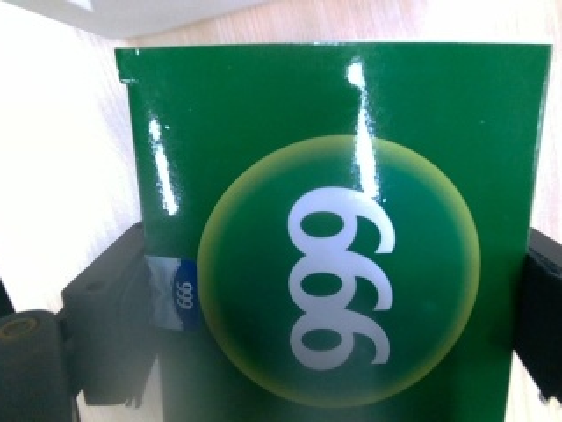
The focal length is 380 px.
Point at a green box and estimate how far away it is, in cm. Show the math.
Location: (341, 176)
Endpoints: (145, 232), (526, 230)
Size in the image = sqrt((526 - 145)**2 + (232 - 230)**2) = 381 px
Actual size ~ 7.5 cm
Depth = focal length * actual size / size in the image = 380 * 7.5 / 381 = 7.5 cm
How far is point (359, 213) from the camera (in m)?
0.072
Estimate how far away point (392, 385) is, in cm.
8.0
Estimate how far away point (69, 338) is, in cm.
6.7
